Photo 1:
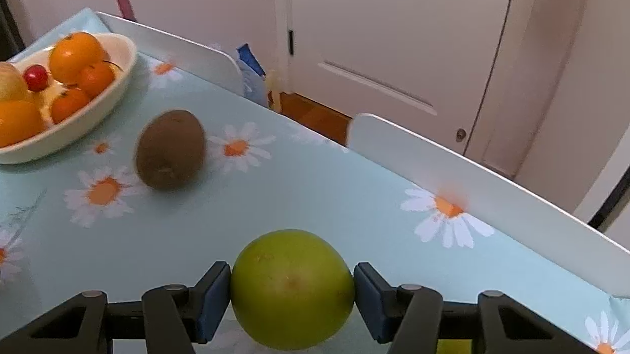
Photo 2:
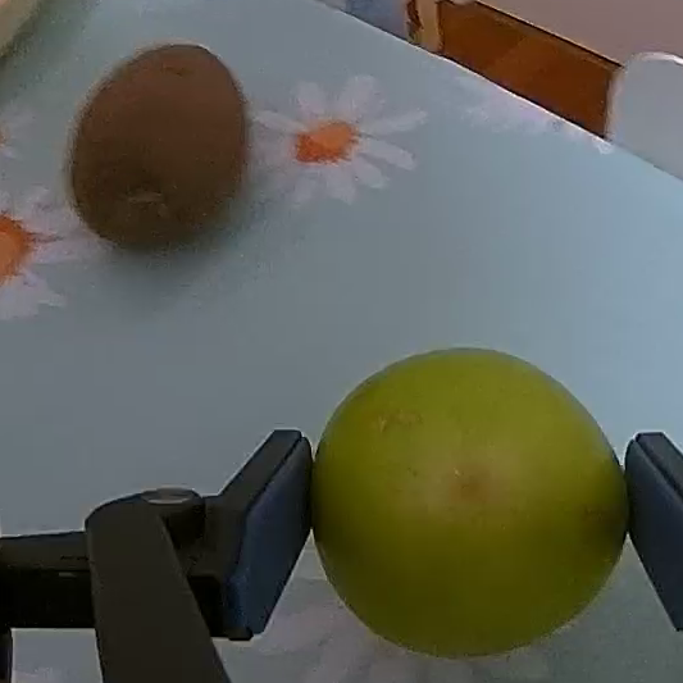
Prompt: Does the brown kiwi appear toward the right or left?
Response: Left.

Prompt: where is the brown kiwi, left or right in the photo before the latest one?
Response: Left.

